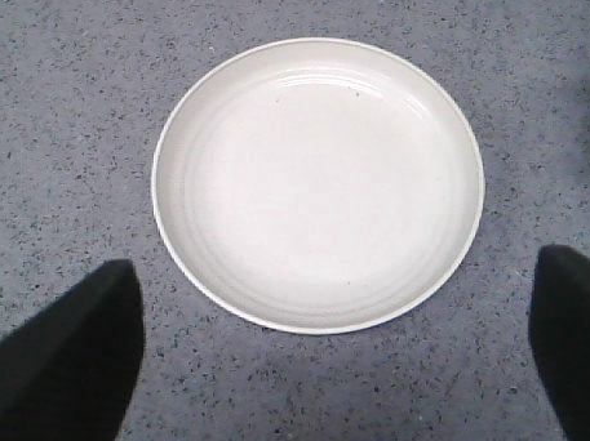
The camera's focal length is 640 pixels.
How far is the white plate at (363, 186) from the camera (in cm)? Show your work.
Physical size ~ 19.2 cm
Opposite edges: (152, 186), (483, 186)
Size in the image = 483 - 152 = 331 px
Depth = focal length * physical size / size in the image = 640 * 19.2 / 331 = 37.1 cm
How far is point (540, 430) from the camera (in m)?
0.338
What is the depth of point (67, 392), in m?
0.090
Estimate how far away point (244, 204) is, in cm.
38.7
